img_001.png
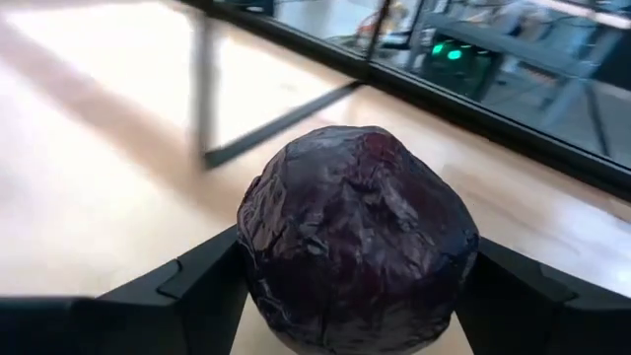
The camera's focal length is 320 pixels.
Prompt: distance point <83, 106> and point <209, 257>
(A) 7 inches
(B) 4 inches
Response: (A)

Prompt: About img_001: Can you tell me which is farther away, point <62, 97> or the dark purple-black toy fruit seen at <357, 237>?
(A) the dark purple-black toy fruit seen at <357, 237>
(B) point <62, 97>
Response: (B)

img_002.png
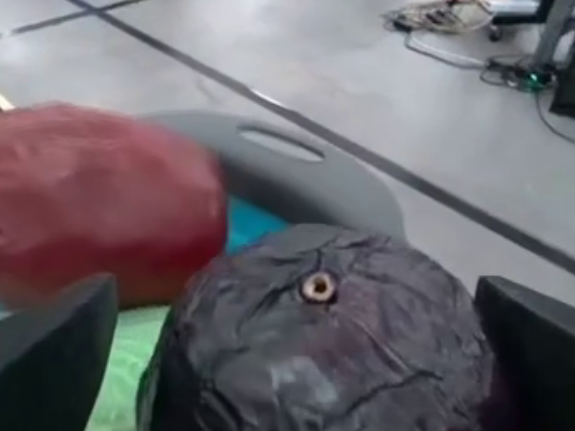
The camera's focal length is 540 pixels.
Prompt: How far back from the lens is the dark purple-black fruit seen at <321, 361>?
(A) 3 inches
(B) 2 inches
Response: (A)

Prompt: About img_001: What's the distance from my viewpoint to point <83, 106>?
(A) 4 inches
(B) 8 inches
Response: (B)

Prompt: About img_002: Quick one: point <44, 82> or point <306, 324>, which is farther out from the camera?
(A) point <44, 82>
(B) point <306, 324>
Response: (A)

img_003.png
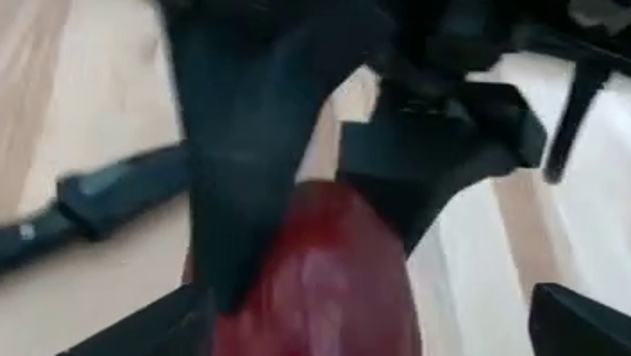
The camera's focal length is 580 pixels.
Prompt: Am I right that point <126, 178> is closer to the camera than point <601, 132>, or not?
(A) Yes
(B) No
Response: (A)

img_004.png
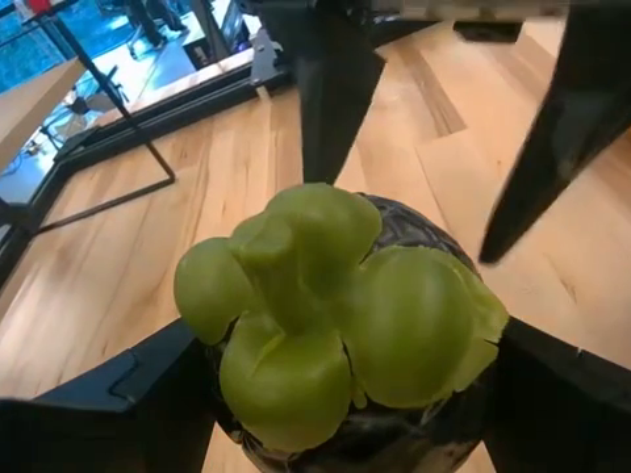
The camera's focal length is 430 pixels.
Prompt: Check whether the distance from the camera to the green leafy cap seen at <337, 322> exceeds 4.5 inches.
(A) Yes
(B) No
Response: (B)

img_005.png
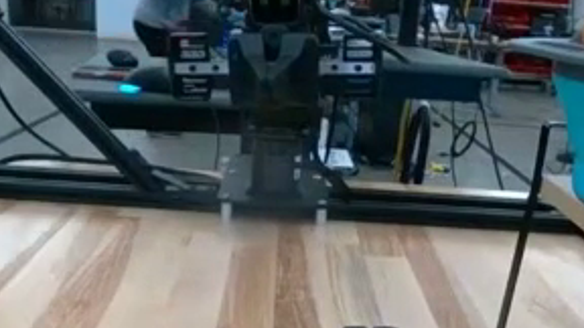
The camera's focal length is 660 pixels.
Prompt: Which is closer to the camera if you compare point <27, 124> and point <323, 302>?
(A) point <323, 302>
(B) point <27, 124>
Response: (A)

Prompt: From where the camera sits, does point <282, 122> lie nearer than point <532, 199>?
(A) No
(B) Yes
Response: (A)

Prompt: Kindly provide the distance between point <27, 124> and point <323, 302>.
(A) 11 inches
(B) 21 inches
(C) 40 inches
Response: (B)

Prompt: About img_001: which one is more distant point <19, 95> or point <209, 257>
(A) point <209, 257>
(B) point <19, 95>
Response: (B)

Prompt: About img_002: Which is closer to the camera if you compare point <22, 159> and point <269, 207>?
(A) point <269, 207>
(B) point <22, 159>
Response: (B)

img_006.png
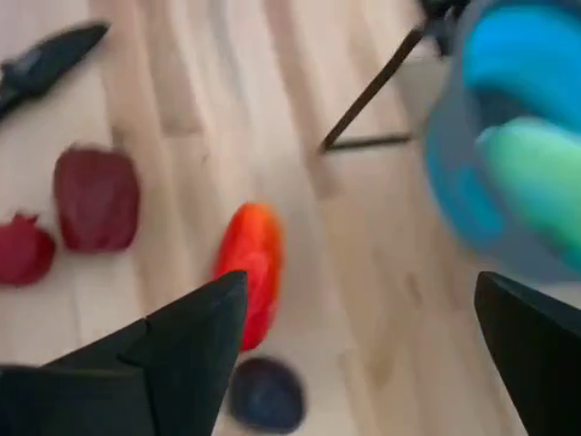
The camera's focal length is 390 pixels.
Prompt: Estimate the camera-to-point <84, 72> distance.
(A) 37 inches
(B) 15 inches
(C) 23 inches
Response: (B)

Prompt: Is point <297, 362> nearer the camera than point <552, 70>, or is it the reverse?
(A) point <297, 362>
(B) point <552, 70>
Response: (B)

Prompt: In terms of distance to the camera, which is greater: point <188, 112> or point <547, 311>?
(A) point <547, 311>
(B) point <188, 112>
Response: (B)

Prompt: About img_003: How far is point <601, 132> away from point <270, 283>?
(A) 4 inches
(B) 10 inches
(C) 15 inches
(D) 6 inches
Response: (C)

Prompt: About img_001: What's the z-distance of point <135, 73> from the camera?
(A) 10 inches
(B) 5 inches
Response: (A)

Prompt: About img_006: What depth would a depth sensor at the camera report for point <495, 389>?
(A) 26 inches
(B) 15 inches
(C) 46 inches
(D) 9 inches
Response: (B)

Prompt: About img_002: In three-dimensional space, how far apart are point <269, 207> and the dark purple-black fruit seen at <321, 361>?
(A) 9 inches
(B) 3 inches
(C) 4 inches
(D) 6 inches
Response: (C)

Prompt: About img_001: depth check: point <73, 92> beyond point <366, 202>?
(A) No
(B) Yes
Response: (B)

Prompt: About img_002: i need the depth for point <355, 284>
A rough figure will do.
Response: 3 inches

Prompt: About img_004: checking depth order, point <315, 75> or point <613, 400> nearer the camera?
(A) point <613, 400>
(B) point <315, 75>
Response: (A)

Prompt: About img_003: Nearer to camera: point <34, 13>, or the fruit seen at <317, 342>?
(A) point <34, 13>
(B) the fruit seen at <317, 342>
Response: (B)

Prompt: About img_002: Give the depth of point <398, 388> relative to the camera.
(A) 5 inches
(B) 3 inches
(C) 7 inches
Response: (B)

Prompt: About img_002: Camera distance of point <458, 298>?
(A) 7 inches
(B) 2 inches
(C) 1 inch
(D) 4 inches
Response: (D)

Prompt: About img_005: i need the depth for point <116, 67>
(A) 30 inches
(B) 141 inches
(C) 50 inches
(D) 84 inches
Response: (C)

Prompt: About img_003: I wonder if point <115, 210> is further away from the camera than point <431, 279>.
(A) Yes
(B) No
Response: (B)

